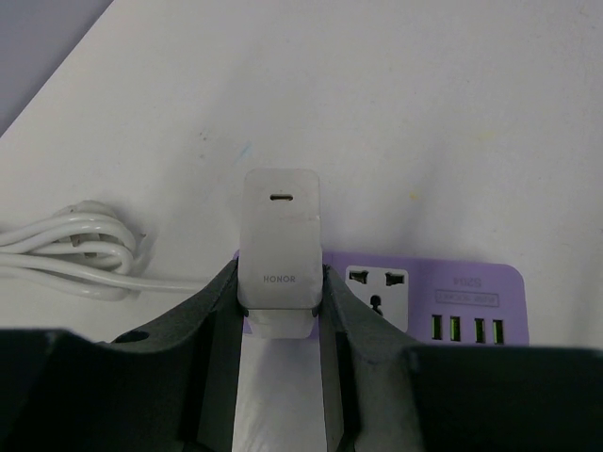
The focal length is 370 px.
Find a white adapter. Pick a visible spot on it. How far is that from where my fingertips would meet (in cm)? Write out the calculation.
Where the fingertips would meet: pixel (285, 272), depth ≈ 14.9 cm
White adapter: pixel (281, 251), depth ≈ 12.8 cm
Forward = object depth - fingertip depth = 12.8 - 14.9 = -2.1 cm
Right of the fingertips ≈ -0.1 cm
Down from the fingertips ≈ -1.0 cm
Total distance = sqrt(forward^2 + right^2 + down^2) = sqrt((-2.1)^2 + (-0.1)^2 + (-1.0)^2) = 2.3 cm
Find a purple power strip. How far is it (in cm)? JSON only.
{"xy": [480, 294], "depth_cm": 19.4}
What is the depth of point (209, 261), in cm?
23.7
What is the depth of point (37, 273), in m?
0.22
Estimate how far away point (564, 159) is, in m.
0.25
